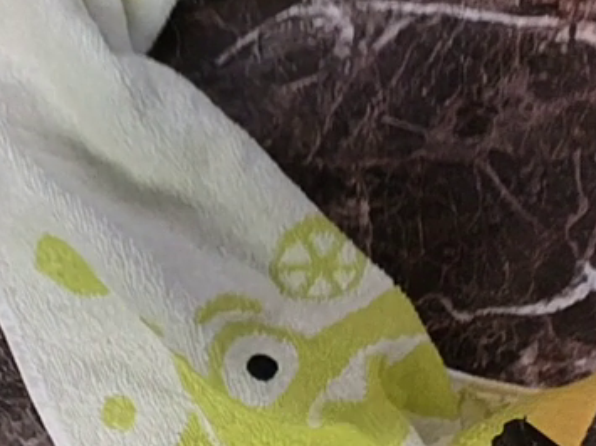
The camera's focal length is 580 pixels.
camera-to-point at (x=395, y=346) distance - 16.7 cm
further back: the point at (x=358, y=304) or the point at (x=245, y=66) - the point at (x=245, y=66)
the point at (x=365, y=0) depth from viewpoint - 22.2 cm
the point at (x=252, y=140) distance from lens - 21.1 cm
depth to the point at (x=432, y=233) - 20.2 cm
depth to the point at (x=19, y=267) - 19.9 cm
